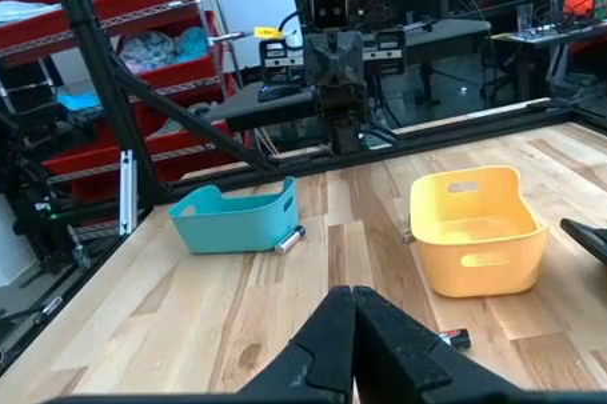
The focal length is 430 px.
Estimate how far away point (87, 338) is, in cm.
43.5
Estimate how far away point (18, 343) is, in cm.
44.6
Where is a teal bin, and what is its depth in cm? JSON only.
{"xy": [224, 224], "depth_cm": 50.9}
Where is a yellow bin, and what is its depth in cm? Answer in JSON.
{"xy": [464, 196], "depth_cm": 45.0}
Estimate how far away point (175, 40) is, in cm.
238.8
